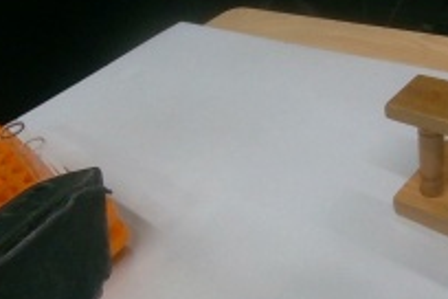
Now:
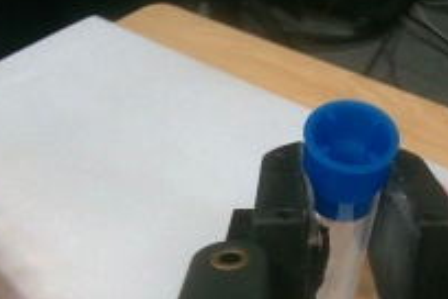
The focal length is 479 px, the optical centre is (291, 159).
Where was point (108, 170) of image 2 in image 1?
[211, 127]
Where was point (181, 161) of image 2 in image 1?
[273, 113]
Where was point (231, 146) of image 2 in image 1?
[317, 96]
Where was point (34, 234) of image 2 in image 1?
[154, 178]
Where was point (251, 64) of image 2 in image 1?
[326, 40]
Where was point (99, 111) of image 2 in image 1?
[197, 87]
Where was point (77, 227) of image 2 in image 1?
[190, 170]
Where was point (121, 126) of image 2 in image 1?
[218, 95]
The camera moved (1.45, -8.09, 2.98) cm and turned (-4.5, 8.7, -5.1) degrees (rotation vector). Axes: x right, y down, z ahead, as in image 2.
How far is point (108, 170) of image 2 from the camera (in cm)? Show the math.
Same point in image 1: (211, 127)
Lens distortion: small
Without the rotation = (211, 127) rotated by (4.5, -8.7, 5.1) degrees = (138, 76)
Disparity in y = 76 − 170 = -94 px
Pixels from centre = 76 − 159 = -83 px
Depth = (focal length × move down − pixels from centre × move ahead) ÷ disparity = (479 × (-8.09) − (-83) × 2.98) ÷ (-94) = (-3875.11 − (-247.34)) ÷ (-94) = -3627.77 ÷ (-94) = 38.6 cm
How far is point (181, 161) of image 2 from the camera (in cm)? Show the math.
Same point in image 1: (273, 113)
Lens distortion: small
Without the rotation = (273, 113) rotated by (4.5, -8.7, 5.1) degrees = (205, 69)
Disparity in y = 69 − 161 = -92 px
Pixels from centre = 69 − 159 = -90 px
Depth = (focal length × move down − pixels from centre × move ahead) ÷ disparity = (479 × (-8.09) − (-90) × 2.98) ÷ (-92) = (-3875.11 − (-268.2)) ÷ (-92) = -3606.91 ÷ (-92) = 39.2 cm
